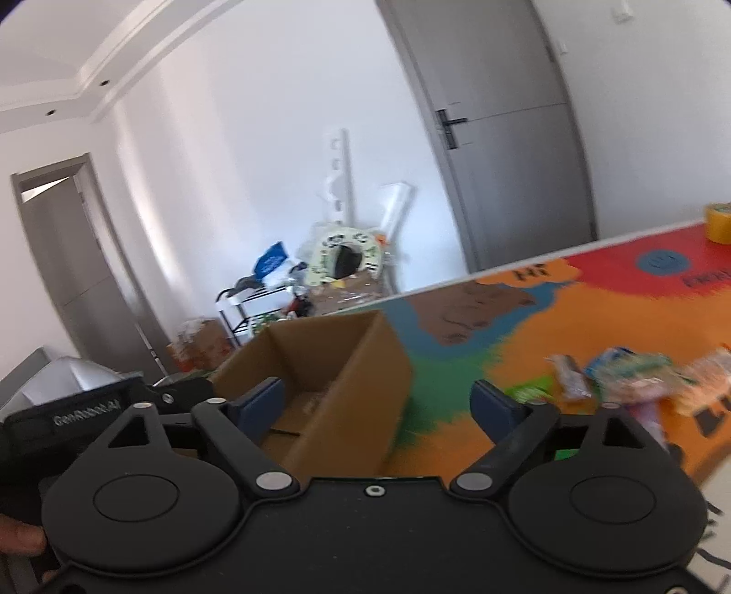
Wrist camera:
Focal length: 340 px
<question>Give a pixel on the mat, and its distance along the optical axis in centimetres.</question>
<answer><525, 329>, 39 cm</answer>
